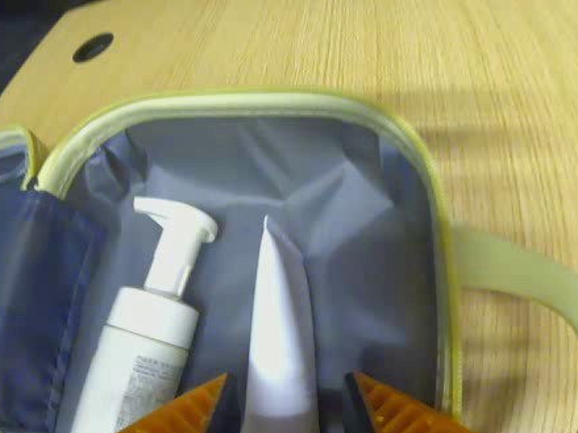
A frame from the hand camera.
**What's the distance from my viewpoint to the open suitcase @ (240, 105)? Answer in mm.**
199 millimeters

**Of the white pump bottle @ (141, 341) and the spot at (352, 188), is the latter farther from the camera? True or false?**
true

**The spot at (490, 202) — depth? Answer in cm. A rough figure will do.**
21 centimeters

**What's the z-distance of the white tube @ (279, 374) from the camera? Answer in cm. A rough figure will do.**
15 centimeters

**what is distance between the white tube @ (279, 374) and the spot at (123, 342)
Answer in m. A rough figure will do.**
0.07 meters

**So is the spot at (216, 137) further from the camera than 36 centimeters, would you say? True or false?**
false

